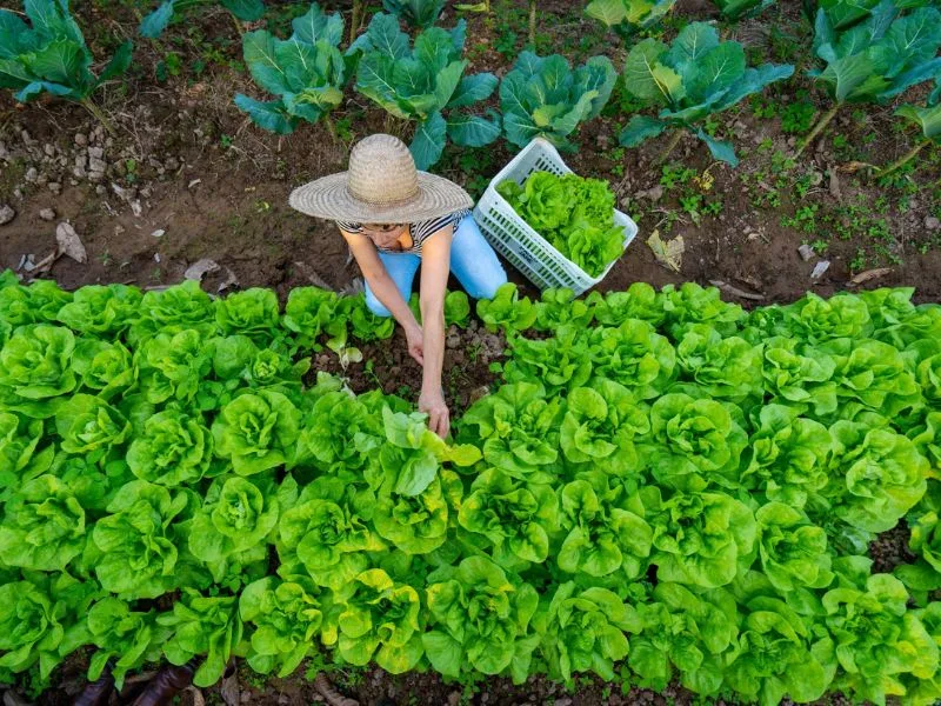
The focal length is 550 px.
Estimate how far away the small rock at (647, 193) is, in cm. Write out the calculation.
Endpoints: (636, 199), (663, 189)
Physical span ≈ 21.3 cm
Span in pixels = √((663 - 636)² + (199 - 189)²) = 29 px
Distance = focal length · physical span / span in pixels = 550 · 21.3 / 29 = 404.0 cm
